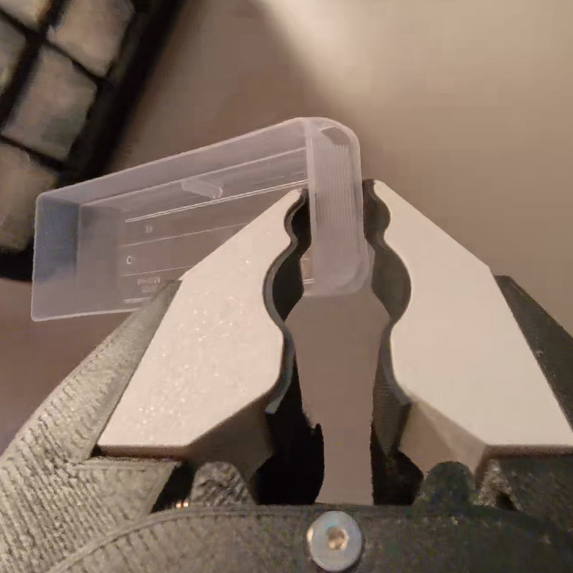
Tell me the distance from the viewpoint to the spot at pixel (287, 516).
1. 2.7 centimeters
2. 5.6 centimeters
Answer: 2. 5.6 centimeters
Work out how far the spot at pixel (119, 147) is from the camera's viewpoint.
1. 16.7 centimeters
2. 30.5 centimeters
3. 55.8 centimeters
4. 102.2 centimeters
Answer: 2. 30.5 centimeters
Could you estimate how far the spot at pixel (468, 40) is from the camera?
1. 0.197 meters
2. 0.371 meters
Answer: 1. 0.197 meters
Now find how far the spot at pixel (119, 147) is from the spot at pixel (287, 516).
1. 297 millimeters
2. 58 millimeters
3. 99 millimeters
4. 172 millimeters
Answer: 1. 297 millimeters
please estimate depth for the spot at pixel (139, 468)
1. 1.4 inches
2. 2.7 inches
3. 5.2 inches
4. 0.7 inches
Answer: 2. 2.7 inches
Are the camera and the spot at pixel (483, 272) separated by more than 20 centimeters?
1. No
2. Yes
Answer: 1. No
